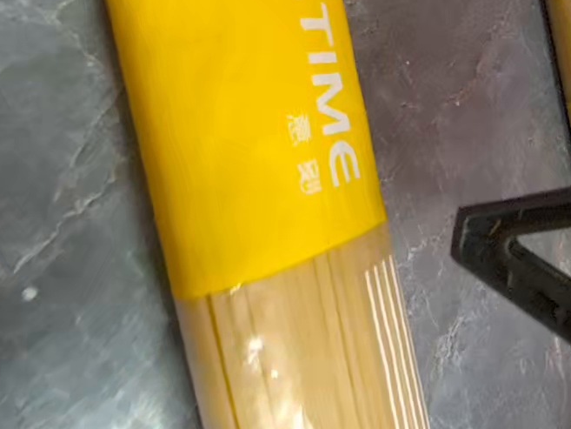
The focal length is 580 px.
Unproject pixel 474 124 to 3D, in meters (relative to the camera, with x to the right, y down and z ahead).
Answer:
(0.093, -0.043, 0.291)

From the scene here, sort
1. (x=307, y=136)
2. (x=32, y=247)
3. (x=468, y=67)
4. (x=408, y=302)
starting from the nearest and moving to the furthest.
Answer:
(x=32, y=247) < (x=307, y=136) < (x=408, y=302) < (x=468, y=67)

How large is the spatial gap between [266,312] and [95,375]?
0.151ft

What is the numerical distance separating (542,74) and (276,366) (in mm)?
276

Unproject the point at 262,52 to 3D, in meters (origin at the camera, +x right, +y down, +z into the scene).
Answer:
(-0.007, -0.044, 0.164)

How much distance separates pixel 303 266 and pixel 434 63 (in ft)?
0.469

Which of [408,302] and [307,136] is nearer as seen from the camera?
[307,136]

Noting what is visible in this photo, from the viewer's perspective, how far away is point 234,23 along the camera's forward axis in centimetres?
16.0

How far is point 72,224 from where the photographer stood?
0.490 ft

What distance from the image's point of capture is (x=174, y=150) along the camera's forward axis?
0.505 feet

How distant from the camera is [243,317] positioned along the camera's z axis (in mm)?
159

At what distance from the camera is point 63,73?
0.491ft

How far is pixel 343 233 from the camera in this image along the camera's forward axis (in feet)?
0.592

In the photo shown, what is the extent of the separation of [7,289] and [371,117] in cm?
14.9

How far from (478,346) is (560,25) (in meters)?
0.203

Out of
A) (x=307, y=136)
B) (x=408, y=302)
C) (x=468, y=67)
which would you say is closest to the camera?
(x=307, y=136)

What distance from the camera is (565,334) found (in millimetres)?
162

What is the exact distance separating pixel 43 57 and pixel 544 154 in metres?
0.293

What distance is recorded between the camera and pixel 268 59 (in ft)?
0.543

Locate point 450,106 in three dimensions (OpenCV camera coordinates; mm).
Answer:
(78, -49, 278)

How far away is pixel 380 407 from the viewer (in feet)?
0.621

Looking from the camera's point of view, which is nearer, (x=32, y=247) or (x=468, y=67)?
(x=32, y=247)
